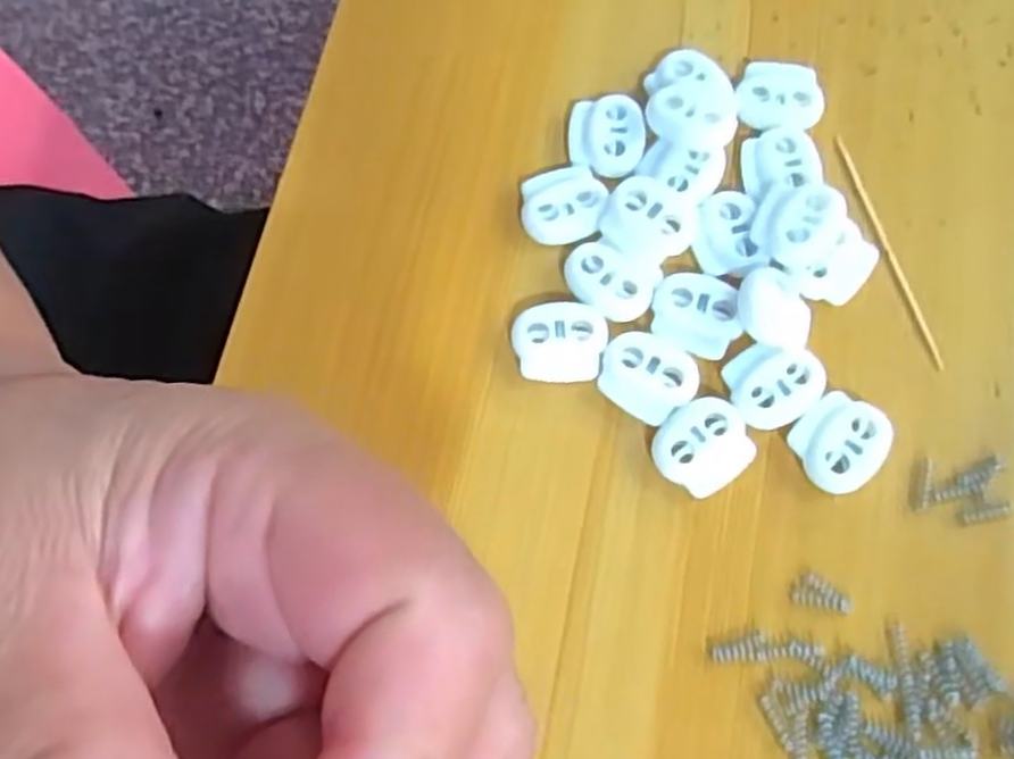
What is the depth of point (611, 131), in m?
0.216
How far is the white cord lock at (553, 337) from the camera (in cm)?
20.4
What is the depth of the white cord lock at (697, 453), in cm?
19.5
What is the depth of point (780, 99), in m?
0.221
